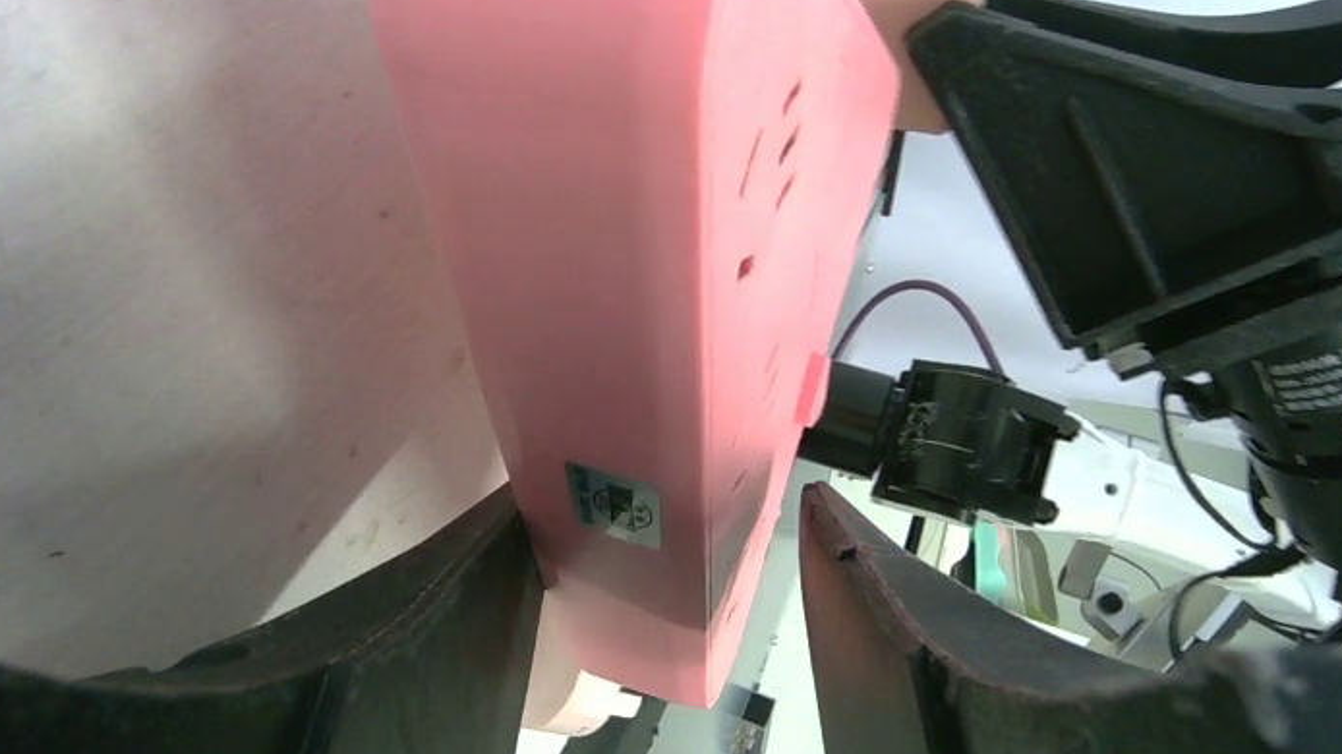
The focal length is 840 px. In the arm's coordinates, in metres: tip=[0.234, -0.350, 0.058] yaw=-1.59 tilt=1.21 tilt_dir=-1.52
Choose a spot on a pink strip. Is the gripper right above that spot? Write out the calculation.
Pink strip: at (619, 215)
Where the gripper would land: (431, 417)
Gap right in the picture ~ -0.028 m (measured in the arm's xy plane; from this camera angle, the point appears right of the landing spot)
Gap up in the picture ~ 0.078 m
Picture right, in the arm's axes = (cos(yaw), sin(yaw)) = (cos(-1.59), sin(-1.59)) = (-0.019, -1.000)
Picture up, in the arm's axes = (-sin(yaw), cos(yaw)) = (1.000, -0.019)
Move = gap right * picture right + gap up * picture up = -0.028 * (-0.019, -1.000) + 0.078 * (1.000, -0.019) = (0.079, 0.027) m
New position = tip + move = (0.234, -0.350) + (0.079, 0.027) = (0.313, -0.323) m
Distance to move = sqrt(0.079**2 + 0.027**2) = 0.083 m
Lined up (within 0.02 m)? 0.083 >= 0.02, so no
